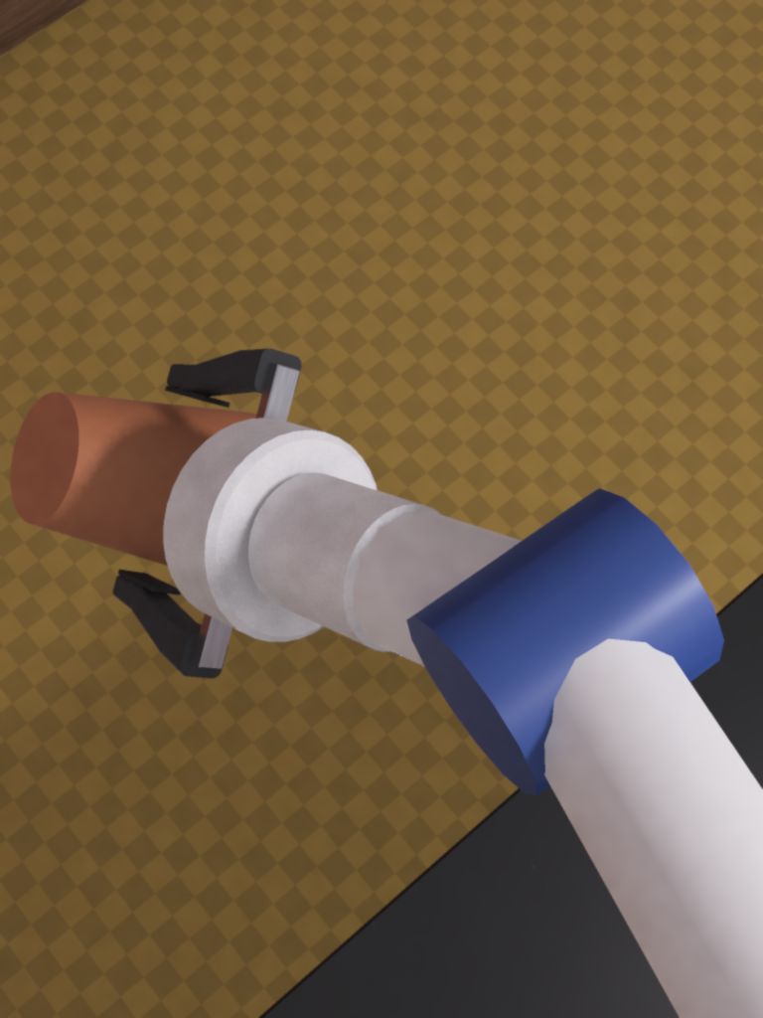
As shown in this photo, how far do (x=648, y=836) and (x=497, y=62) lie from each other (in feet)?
6.357

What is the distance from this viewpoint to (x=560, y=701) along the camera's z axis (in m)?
0.357

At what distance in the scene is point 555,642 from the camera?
0.360 meters

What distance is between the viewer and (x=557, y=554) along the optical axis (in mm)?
374

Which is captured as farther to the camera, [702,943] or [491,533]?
[491,533]

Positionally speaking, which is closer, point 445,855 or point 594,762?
point 594,762

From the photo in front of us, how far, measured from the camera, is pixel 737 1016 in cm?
30.1

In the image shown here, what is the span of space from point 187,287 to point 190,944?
0.930m

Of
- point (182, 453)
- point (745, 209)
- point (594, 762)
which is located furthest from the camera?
point (745, 209)

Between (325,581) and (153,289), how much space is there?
5.199 ft

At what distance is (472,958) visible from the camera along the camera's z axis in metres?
0.735

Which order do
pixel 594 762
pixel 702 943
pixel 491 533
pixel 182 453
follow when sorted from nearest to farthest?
pixel 702 943 → pixel 594 762 → pixel 491 533 → pixel 182 453

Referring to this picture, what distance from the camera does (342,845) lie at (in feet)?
5.461

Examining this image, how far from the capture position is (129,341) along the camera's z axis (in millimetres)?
1919

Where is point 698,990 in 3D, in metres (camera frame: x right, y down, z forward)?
(0.075, 0.114, 0.311)

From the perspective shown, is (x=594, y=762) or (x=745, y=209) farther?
(x=745, y=209)

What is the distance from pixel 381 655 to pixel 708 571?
1.520ft

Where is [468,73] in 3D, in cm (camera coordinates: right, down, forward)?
(13.8, -69.3, 208.5)

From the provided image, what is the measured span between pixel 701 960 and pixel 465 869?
453 millimetres

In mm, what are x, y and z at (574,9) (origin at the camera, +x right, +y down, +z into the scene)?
(314, -811, 2128)

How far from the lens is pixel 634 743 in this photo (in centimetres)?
34.2

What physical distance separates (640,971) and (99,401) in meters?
0.442

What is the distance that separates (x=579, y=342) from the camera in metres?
1.915
